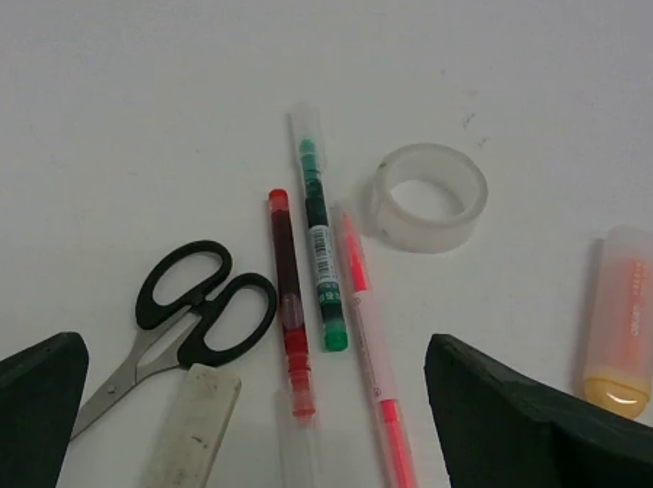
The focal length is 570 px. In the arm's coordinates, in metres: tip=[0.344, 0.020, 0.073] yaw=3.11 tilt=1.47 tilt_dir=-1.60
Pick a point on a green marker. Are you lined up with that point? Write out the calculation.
Green marker: pixel (304, 116)
Going straight down, the gripper lands at: (267, 439)
Gap right in the picture ≈ 0.019 m
Gap up in the picture ≈ 0.172 m
Picture right, in the arm's axes = (cos(yaw), sin(yaw)) = (cos(3.11), sin(3.11)) = (-1.000, 0.032)
Picture up, in the arm's axes = (-sin(yaw), cos(yaw)) = (-0.032, -1.000)
Move = gap right × picture right + gap up × picture up = 0.019 × (-1.000, 0.032) + 0.172 × (-0.032, -1.000) = (-0.025, -0.171) m
Goal = tip + move = (0.344, 0.020) + (-0.025, -0.171) = (0.319, -0.151) m
Distance to move = √((-0.025)² + (-0.171)²) = 0.173 m
Lined up (within 0.02 m)? 0.173 ≥ 0.02, so no
